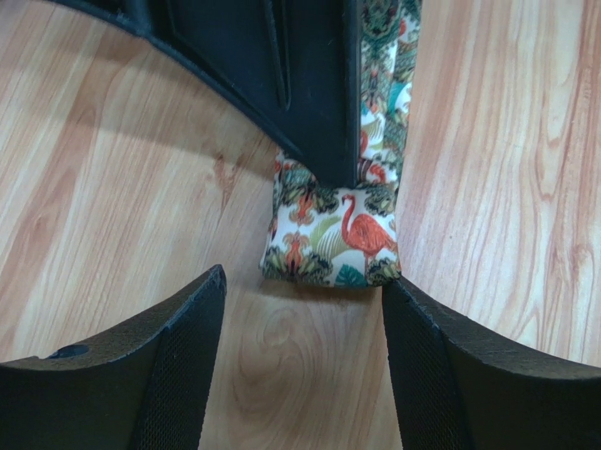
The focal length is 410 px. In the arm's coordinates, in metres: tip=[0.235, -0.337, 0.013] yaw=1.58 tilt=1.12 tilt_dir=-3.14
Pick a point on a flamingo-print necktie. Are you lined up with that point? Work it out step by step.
Flamingo-print necktie: pixel (333, 239)
Spot straight below the gripper: (302, 280)
Error right in the picture ≈ 0.010 m
Error up in the picture ≈ 0.012 m
Picture right, in the arm's axes = (cos(yaw), sin(yaw)) = (cos(1.58), sin(1.58)) = (-0.009, 1.000)
Picture up, in the arm's axes = (-sin(yaw), cos(yaw)) = (-1.000, -0.009)
Move = error right × picture right + error up × picture up = 0.010 × (-0.009, 1.000) + 0.012 × (-1.000, -0.009) = (-0.012, 0.010) m
Goal = tip + move = (0.235, -0.337) + (-0.012, 0.010) = (0.223, -0.327) m
Length of the move = √((-0.012)² + 0.010²) = 0.016 m
Lined up (within 0.02 m)? 0.016 < 0.02, so yes
